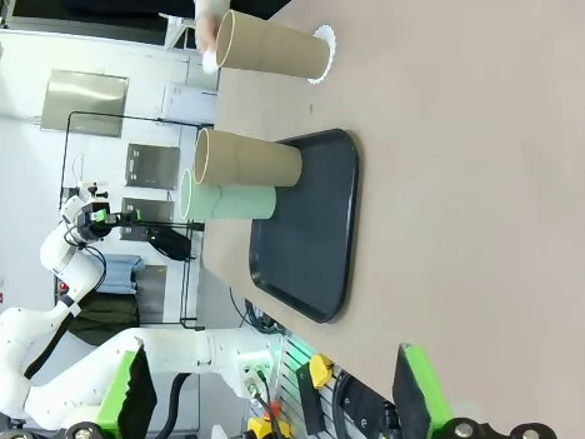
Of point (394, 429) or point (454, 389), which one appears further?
point (394, 429)

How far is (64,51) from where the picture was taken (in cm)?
388.4

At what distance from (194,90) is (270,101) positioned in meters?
3.772

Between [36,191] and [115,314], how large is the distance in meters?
1.397

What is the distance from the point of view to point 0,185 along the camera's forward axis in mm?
3675

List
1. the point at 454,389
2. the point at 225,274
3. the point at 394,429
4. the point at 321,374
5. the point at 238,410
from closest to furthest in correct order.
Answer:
the point at 454,389
the point at 394,429
the point at 321,374
the point at 225,274
the point at 238,410

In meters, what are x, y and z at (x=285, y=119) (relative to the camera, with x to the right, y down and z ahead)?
(-0.011, -0.177, 0.792)

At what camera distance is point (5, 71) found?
364.8cm

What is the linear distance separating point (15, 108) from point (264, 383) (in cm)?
399.0

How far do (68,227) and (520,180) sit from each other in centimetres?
102.8

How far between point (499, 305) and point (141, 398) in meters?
0.323

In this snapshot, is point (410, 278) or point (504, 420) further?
point (410, 278)

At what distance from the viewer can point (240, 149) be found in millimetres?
657

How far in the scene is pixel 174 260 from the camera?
4477mm

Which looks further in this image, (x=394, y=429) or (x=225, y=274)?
(x=225, y=274)

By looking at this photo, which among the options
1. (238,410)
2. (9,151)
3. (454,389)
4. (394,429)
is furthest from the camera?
(9,151)

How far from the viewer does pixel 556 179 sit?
31.2 cm

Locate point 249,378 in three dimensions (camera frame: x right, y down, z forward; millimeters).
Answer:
(-102, 387, 1057)

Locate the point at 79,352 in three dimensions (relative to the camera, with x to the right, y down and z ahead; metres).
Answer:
(-2.087, 1.300, 3.993)

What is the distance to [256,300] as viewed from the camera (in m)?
0.850

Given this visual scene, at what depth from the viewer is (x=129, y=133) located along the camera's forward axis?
4.179 m

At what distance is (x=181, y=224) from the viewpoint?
14.553 ft

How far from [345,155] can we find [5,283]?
4240 millimetres
